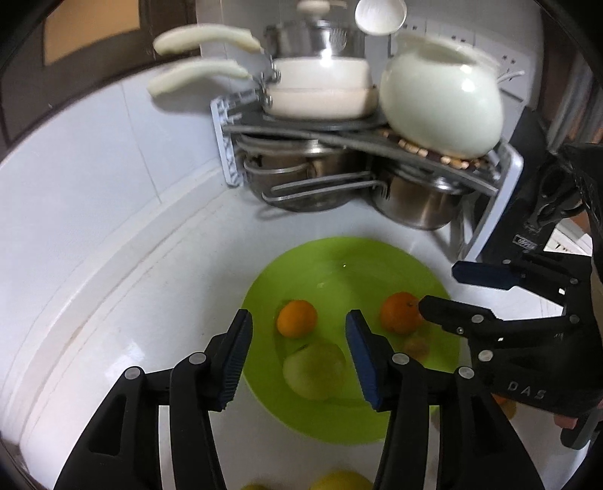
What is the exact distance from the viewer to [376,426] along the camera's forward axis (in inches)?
5.55

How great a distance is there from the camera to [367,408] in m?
0.16

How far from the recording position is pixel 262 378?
175 mm

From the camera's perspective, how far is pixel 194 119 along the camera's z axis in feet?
0.95

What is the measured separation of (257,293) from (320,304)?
0.07m

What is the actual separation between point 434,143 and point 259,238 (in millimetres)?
248

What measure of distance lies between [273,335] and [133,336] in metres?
0.17

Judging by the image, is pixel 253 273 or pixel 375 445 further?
pixel 253 273

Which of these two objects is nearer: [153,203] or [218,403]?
[218,403]

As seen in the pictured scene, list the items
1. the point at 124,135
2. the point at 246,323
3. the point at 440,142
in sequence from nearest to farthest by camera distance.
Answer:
the point at 246,323 → the point at 440,142 → the point at 124,135

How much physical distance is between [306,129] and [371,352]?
0.820ft

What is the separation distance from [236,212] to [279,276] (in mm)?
162

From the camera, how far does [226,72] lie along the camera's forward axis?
0.705 ft

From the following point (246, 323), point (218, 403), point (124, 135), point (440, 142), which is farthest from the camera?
point (124, 135)

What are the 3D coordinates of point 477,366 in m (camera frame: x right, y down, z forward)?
(0.077, 0.048, 0.070)

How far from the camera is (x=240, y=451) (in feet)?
0.47

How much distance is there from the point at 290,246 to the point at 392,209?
157 mm

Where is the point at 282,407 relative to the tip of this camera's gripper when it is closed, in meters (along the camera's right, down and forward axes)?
(-0.013, 0.086, 0.026)

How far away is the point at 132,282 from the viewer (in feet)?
0.87

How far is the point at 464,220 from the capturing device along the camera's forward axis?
0.947ft

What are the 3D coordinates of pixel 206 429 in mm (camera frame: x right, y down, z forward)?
(-26, 48, 48)

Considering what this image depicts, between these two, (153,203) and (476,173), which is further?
(153,203)

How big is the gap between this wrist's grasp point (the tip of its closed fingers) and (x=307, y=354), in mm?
45

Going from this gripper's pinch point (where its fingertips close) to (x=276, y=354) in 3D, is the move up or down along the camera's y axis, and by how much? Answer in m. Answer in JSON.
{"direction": "down", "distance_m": 0.054}

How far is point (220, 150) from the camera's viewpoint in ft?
1.09

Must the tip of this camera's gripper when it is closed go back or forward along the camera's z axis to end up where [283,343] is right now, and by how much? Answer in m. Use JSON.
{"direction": "forward", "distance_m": 0.075}

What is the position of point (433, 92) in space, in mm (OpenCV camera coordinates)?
(125, -151, 148)
